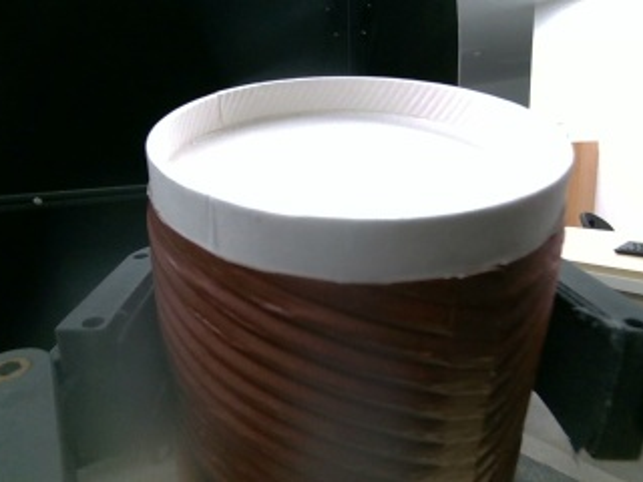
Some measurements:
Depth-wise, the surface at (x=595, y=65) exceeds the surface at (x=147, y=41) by 2.57 m.
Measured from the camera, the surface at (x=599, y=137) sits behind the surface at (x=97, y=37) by 2.68 m.
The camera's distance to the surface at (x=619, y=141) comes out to 3.69 m.
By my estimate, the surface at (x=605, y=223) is 2.11 m from the camera.
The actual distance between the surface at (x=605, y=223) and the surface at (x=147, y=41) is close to 2.10 m.
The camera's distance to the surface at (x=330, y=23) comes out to 1.60 m.
